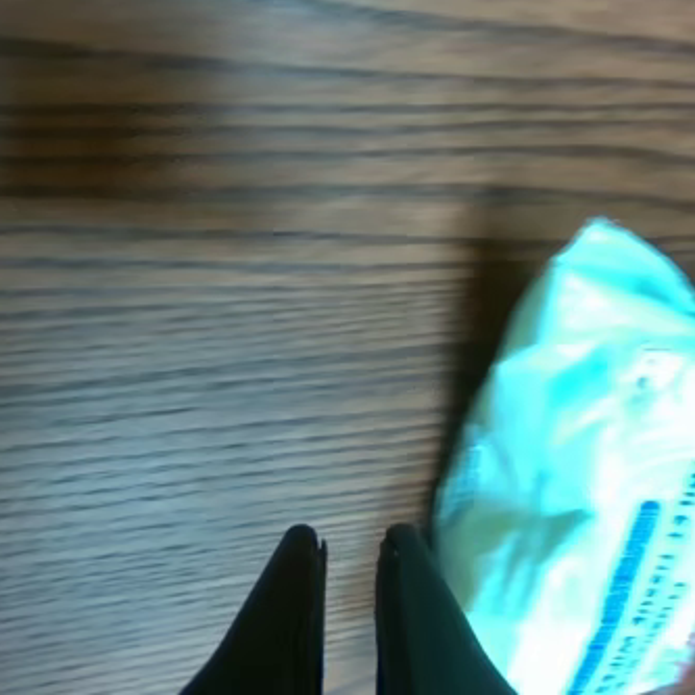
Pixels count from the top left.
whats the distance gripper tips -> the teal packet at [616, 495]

2.5in

